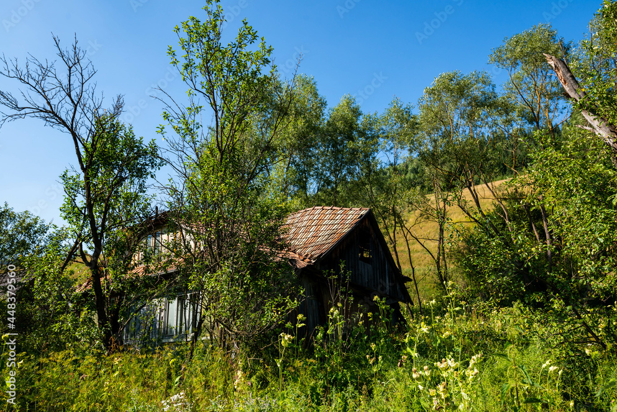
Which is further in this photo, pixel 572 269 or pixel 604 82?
pixel 572 269

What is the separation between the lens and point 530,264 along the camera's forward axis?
6483mm

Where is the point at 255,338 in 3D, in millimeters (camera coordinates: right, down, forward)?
(-1038, 2608, 6944)

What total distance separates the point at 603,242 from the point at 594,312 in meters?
1.61

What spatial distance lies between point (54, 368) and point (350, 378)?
4.53 m

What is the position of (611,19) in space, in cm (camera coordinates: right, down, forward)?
(535, -329, 626)

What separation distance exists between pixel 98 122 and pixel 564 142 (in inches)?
413

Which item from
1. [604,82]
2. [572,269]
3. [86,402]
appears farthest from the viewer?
[572,269]

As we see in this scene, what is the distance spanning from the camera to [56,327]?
26.1 ft

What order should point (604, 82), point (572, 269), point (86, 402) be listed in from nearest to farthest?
point (86, 402), point (604, 82), point (572, 269)

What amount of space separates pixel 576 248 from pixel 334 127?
777 inches

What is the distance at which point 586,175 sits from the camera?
5.69 m

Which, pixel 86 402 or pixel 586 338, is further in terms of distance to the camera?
pixel 586 338

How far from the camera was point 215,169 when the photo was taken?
794 centimetres

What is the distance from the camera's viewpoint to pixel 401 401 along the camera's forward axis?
166 inches

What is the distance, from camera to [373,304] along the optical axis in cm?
1407

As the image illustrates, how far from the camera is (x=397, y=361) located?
6638mm

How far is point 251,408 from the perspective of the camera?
3652 millimetres

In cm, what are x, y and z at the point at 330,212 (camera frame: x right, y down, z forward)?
(93, 26, 1474)

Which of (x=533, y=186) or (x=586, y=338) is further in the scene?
(x=533, y=186)

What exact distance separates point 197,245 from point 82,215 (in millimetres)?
3100

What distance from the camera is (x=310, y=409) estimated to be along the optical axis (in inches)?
171

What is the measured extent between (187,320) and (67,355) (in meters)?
4.75
